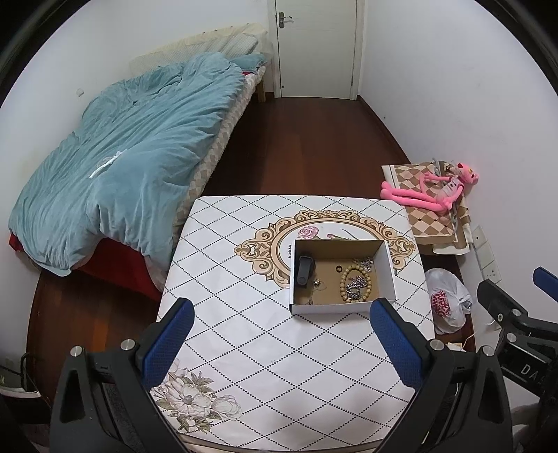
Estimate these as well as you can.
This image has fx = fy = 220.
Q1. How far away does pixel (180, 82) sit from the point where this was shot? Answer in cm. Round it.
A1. roughly 116 centimetres

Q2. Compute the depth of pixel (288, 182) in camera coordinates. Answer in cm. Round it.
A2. roughly 123 centimetres

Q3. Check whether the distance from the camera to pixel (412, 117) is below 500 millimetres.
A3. no

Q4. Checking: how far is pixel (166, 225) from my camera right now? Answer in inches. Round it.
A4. roughly 17 inches

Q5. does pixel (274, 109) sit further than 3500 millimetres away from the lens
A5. no

